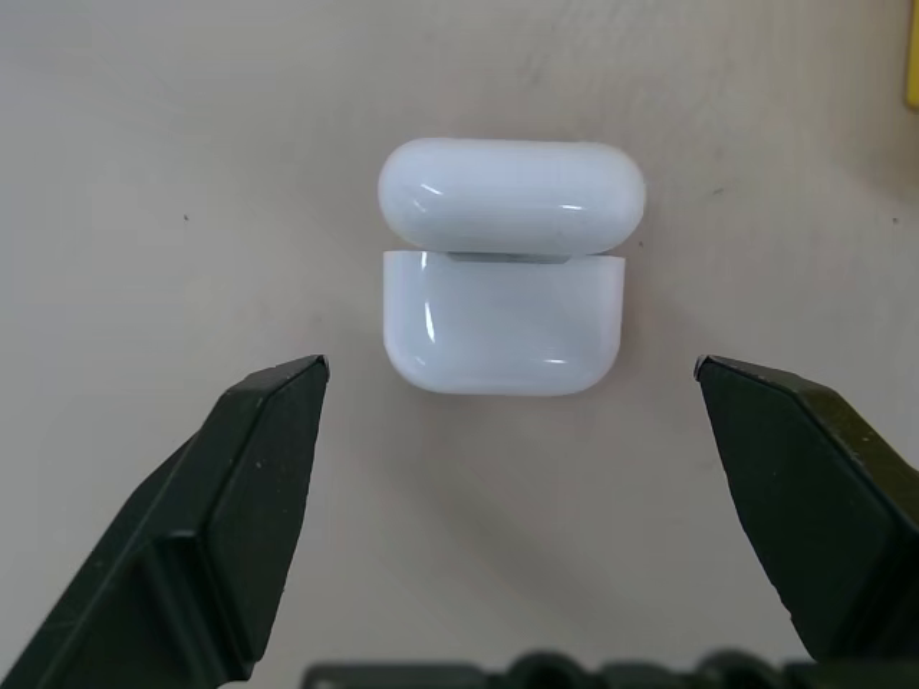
Operator: In the real world, how wide is the small glossy white rounded case, in cm? Use a full sentence.
Robot: Side to side, the width of the small glossy white rounded case is about 4.8 cm.
